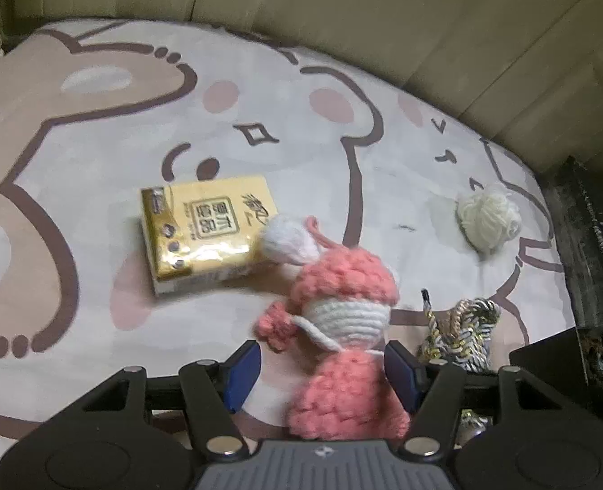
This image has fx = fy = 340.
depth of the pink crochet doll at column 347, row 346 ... 151 mm.
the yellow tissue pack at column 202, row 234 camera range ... 158 mm.
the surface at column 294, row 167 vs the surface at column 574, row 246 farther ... The surface at column 574, row 246.
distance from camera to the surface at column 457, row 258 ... 259 mm.
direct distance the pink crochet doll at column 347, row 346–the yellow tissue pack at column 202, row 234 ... 88 mm.
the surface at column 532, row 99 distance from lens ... 322 mm.
